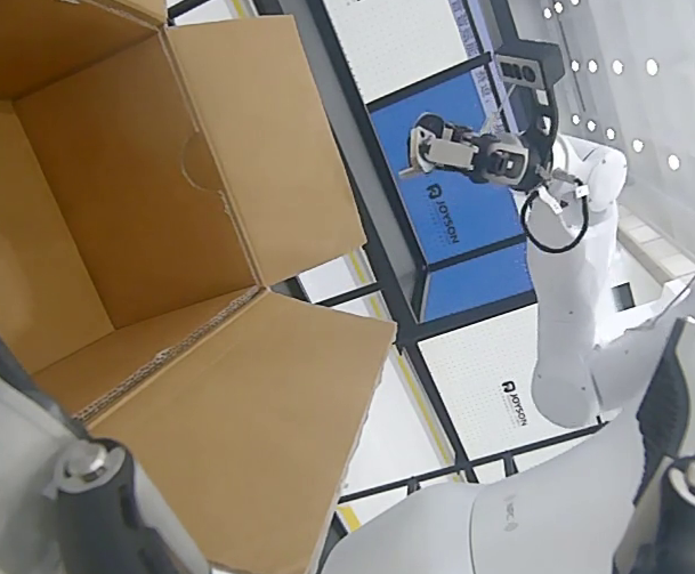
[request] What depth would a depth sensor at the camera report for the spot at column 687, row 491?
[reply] 7.2 centimeters
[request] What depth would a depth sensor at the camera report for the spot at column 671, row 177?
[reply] 582.9 centimeters
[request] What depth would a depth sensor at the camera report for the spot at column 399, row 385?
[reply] 352.1 centimeters
